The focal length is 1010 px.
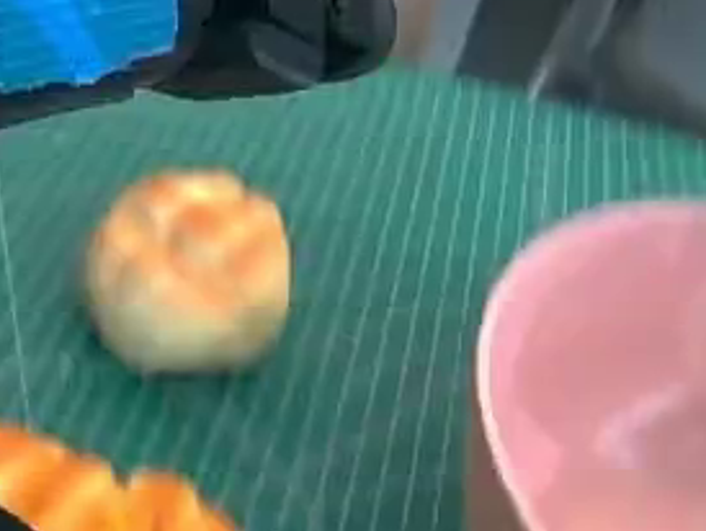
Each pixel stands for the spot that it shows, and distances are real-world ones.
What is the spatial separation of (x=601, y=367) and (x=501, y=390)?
76 millimetres

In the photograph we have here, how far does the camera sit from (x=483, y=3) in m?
1.548

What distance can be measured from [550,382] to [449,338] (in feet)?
0.240

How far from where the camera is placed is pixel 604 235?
307 mm

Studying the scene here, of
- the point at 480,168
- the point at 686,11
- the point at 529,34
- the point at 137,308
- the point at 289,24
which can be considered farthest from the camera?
the point at 529,34

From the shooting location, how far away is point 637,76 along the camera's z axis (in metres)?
1.218

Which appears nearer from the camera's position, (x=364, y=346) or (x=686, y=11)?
(x=364, y=346)

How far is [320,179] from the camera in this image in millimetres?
453

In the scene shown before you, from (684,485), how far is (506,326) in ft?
0.386

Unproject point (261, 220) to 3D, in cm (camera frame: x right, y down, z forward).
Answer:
(-3.3, -1.6, 35.6)

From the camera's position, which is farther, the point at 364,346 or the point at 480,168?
the point at 480,168

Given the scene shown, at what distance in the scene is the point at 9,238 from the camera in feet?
1.245

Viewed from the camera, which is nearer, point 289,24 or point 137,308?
point 289,24

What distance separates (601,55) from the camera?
3.988ft

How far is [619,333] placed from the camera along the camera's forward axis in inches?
13.27

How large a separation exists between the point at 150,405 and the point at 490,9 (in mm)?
1316

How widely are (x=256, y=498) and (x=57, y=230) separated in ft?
0.458

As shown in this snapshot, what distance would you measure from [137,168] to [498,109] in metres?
0.195

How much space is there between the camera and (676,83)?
1.206 m

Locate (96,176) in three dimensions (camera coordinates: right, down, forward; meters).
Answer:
(-0.109, -0.038, 0.419)

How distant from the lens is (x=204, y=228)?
34.1 centimetres

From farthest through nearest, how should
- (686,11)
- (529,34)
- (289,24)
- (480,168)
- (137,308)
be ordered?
(529,34) → (686,11) → (480,168) → (137,308) → (289,24)

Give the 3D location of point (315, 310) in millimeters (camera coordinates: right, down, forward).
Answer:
(-15, 17, 392)
